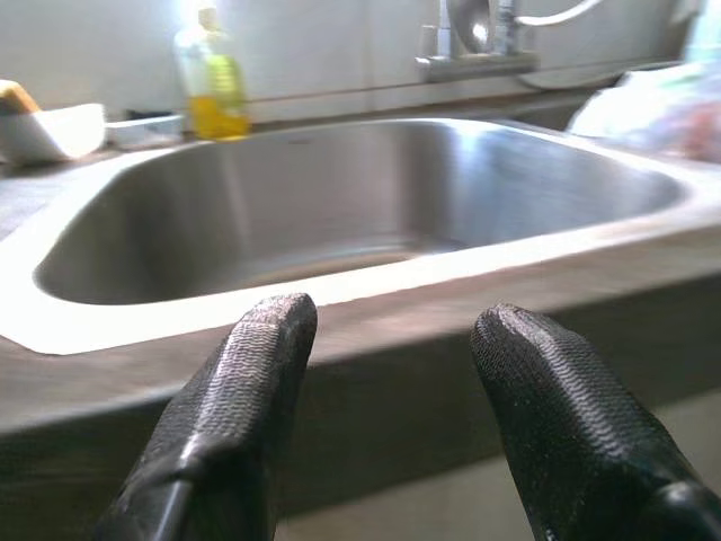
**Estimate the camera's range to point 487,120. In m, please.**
0.568

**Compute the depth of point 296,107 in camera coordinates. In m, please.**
0.642

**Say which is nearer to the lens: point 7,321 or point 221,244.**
point 7,321

